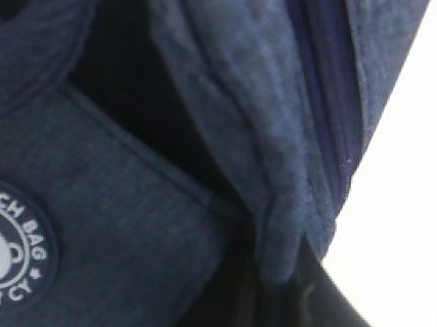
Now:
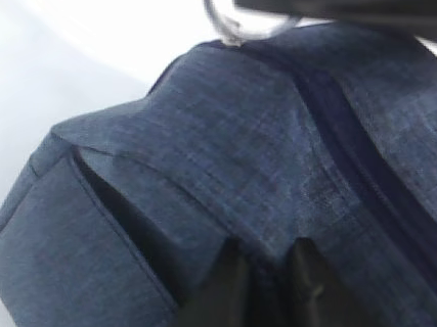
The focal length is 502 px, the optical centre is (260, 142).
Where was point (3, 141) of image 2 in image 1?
out of view
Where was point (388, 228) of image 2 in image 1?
out of view
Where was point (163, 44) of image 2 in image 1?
out of view
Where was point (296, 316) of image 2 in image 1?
on the gripper
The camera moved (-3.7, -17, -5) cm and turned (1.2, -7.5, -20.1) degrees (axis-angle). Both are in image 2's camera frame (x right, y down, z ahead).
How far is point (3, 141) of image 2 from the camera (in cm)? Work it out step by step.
Same point in image 1: out of view, so can't triangulate
Depth ~ 26.1 cm
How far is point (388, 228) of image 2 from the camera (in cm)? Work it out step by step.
Same point in image 1: out of view, so can't triangulate
Depth ~ 12.1 cm
